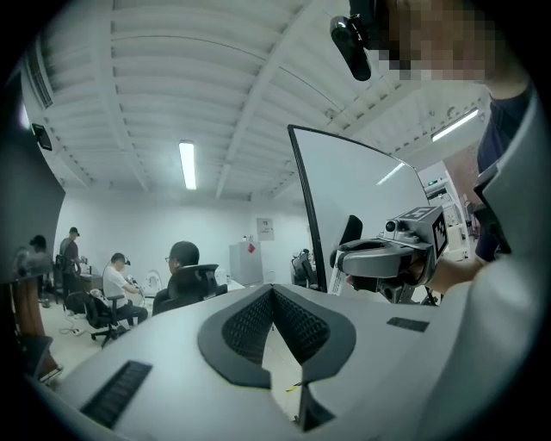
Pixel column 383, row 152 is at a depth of 0.6 m.
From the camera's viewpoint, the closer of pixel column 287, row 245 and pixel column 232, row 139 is pixel column 232, row 139.
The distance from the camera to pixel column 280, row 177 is 3.1 m.
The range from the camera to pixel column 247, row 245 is 2.6 m.
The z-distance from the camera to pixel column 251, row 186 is 3.3 m.
